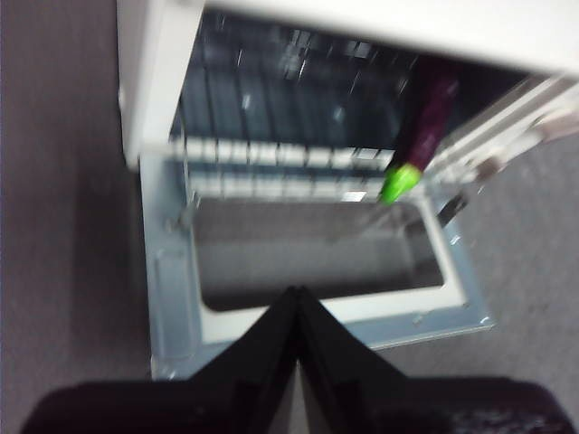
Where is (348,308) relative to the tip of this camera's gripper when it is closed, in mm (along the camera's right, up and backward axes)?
(40, -42, -197)

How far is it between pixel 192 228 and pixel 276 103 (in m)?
0.167

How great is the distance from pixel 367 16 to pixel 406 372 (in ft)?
0.988

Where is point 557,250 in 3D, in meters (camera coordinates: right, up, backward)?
(0.334, -0.043, -0.528)

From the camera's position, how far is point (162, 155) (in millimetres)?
297

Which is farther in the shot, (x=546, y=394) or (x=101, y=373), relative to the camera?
(x=101, y=373)

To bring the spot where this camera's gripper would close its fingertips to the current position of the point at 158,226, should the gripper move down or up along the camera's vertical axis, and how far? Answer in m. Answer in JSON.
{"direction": "up", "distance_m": 0.023}

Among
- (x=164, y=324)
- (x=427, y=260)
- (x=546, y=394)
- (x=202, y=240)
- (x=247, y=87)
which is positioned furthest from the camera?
(x=427, y=260)

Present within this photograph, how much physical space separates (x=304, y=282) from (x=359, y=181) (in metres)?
0.108

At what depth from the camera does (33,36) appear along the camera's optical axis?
35.3 centimetres

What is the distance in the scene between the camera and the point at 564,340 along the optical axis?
472 millimetres

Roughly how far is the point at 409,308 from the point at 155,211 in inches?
8.56

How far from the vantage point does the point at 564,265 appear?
20.56 inches

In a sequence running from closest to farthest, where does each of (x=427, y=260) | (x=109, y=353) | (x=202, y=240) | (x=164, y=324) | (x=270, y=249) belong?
(x=164, y=324)
(x=109, y=353)
(x=202, y=240)
(x=270, y=249)
(x=427, y=260)

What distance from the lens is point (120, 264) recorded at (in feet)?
1.017

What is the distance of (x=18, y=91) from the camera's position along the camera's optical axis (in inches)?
12.95

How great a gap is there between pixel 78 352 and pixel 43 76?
227 mm

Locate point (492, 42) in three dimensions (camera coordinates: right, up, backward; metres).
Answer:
(0.117, 0.104, -0.246)

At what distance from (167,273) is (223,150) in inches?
4.31

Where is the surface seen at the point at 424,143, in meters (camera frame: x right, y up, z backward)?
(0.102, 0.059, -0.327)

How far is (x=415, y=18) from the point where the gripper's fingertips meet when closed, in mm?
178

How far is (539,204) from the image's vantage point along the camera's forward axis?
0.551m

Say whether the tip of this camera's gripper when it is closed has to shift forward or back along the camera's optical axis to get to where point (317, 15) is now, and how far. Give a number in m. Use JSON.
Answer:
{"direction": "forward", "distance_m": 0.073}

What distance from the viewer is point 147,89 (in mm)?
224

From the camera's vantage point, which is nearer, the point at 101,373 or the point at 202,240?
the point at 101,373

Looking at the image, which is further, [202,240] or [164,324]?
[202,240]

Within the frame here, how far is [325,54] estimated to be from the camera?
1.409 feet
